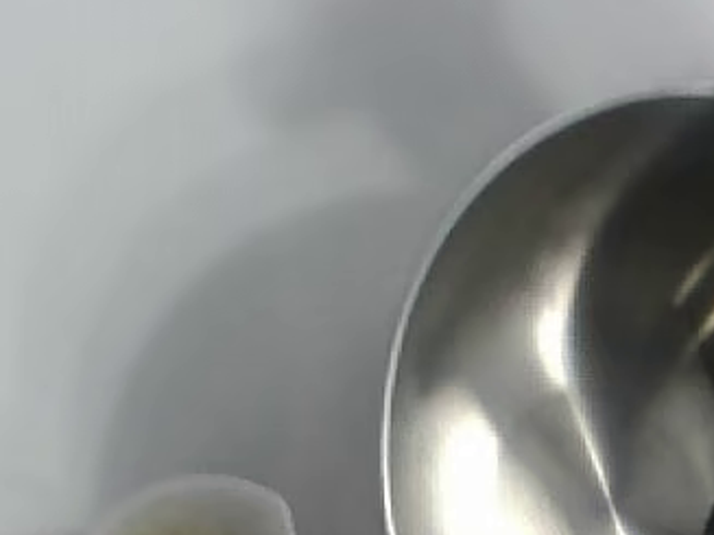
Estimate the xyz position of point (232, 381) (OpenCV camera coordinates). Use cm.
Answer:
(-4.0, 3.7, 36.4)

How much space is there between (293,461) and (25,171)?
0.422 feet

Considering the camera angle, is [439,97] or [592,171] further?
[439,97]

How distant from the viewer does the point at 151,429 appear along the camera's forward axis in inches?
13.88

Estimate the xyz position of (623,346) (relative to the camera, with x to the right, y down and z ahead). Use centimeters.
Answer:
(8.9, 2.6, 38.0)

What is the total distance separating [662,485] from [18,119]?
0.245 metres

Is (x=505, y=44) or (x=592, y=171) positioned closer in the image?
(x=592, y=171)

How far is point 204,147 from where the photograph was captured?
0.387 metres

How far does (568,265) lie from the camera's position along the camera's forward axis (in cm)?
37.0

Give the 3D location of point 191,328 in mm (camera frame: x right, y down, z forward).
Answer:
(-54, 20, 366)

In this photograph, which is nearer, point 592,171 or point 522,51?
point 592,171

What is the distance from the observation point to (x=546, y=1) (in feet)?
1.452

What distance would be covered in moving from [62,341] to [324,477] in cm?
9.4

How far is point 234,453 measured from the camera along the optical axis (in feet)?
1.171

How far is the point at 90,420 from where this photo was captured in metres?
0.349

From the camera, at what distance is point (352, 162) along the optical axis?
400 millimetres

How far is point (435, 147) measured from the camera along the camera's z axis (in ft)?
1.346

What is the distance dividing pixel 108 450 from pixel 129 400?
0.057 feet

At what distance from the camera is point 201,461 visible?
35.3 centimetres

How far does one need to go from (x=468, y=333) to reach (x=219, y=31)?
0.138 metres

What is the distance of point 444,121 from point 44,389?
0.171 meters
